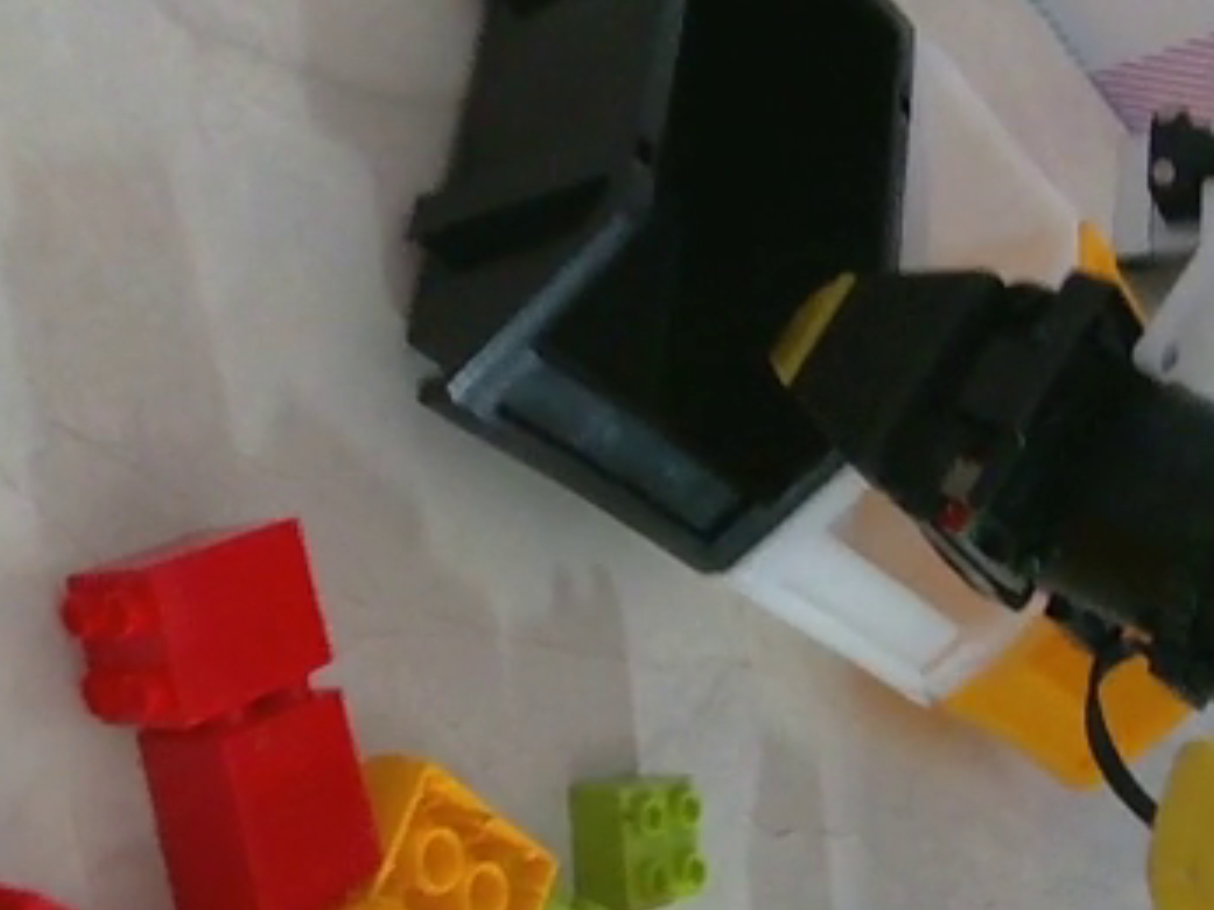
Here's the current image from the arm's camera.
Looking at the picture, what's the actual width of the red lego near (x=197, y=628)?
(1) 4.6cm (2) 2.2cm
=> 1
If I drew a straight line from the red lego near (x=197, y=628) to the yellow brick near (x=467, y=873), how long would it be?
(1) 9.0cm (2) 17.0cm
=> 1
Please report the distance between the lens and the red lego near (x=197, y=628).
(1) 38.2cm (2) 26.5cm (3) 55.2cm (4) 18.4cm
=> 2
